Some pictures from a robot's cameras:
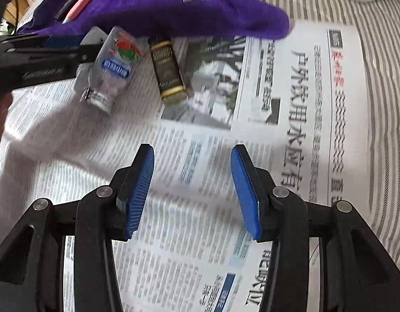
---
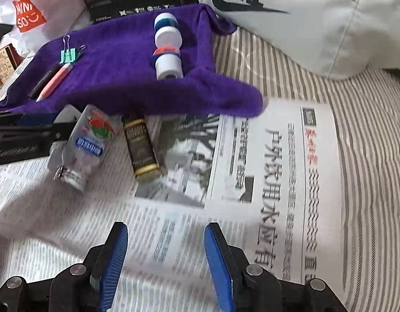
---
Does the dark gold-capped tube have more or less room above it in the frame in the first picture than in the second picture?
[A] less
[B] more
A
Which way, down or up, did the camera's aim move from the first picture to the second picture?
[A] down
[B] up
B
